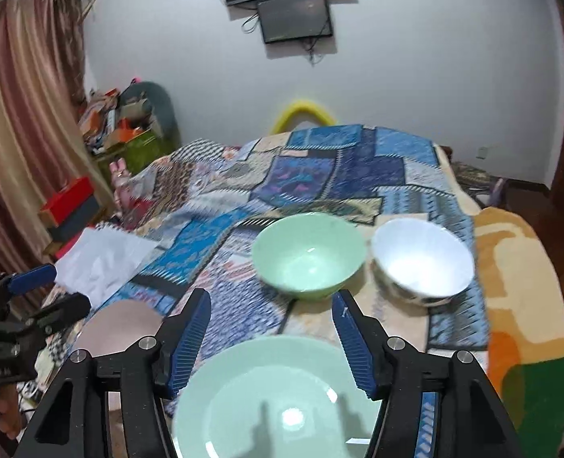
[request] What's the spatial distance between the point at <128, 173> and the cloth at <316, 177>?
[A] 50.6 inches
[B] 32.4 inches
[reply] B
[request] For my depth test, please say which of the point at <128, 173> and the white bowl at <421, 265> is the farther object.
[A] the white bowl at <421, 265>
[B] the point at <128, 173>
[reply] B
[request] Tell me the distance between the white paper sheet at <104, 261> and the pink plate at <120, 326>.
[A] 39.9 inches
[B] 19.7 inches
[C] 9.7 inches
[D] 4.8 inches
[reply] B
[request] Roughly how far is the green bowl at <308, 253> from the white bowl at <421, 265> in the actual scene?
[A] 13.4 inches
[B] 3.3 inches
[C] 6.7 inches
[reply] C
